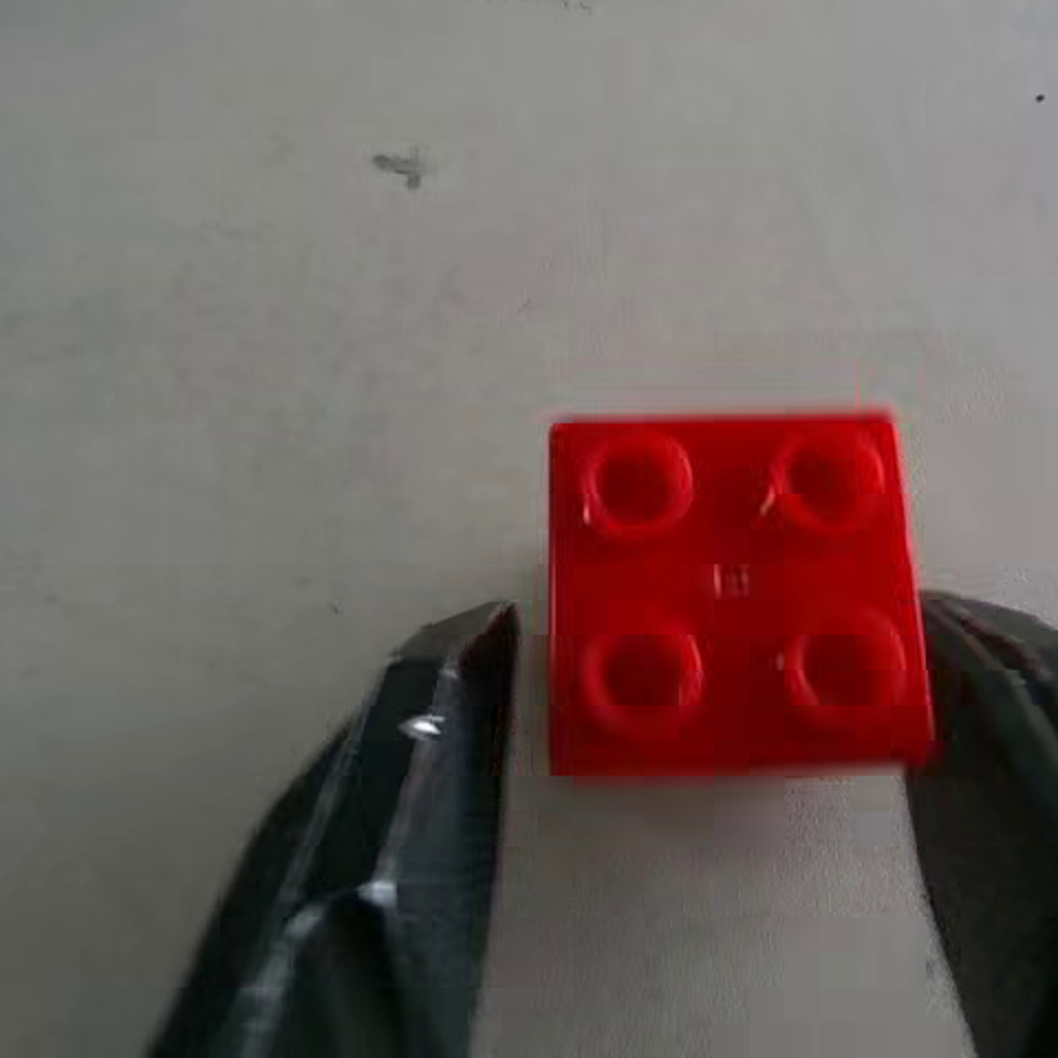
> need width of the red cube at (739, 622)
About 3.3 cm.
